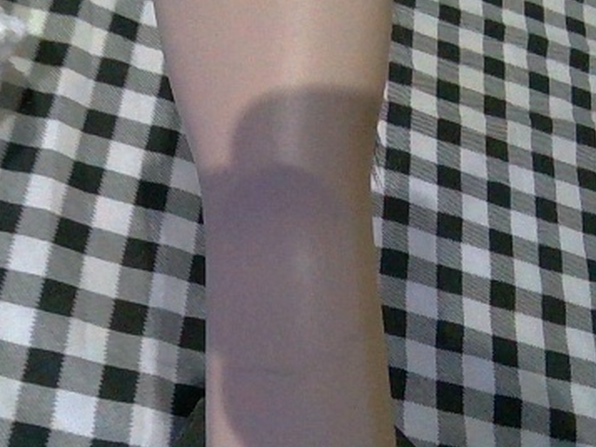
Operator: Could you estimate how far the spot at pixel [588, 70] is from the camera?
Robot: 31 cm
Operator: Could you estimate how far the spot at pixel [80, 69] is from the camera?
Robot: 22 cm
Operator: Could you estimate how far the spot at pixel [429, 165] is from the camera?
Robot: 25 cm
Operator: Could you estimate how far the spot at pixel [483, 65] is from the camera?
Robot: 29 cm
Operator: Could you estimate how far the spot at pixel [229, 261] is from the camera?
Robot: 8 cm
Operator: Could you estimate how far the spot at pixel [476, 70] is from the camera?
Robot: 28 cm
